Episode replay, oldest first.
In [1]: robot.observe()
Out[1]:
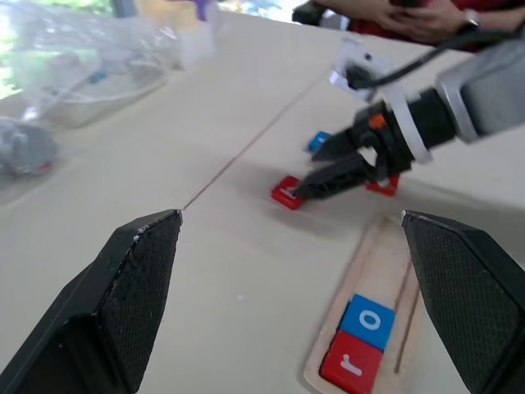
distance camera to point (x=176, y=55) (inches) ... 19.5
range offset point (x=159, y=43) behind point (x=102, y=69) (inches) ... 2.4
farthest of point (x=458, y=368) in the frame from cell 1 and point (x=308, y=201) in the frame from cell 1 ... point (x=308, y=201) in the frame from cell 1
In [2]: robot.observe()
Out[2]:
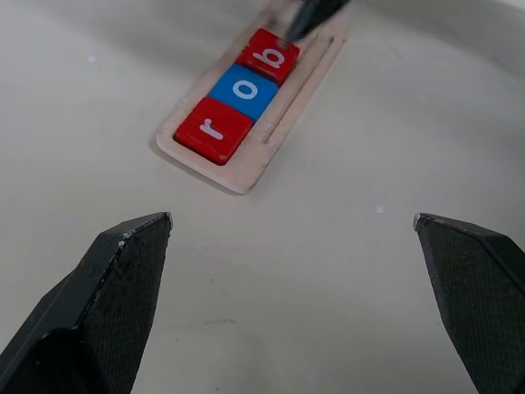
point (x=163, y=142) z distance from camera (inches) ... 7.3
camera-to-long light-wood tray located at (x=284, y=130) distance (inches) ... 7.9
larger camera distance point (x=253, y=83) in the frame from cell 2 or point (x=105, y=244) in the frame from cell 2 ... point (x=253, y=83) in the frame from cell 2
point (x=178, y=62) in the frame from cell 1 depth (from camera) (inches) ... 20.2
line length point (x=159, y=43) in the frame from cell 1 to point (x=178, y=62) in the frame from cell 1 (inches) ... 2.1
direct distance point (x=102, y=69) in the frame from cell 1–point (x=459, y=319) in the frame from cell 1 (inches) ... 17.6
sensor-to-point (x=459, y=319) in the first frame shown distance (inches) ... 2.9
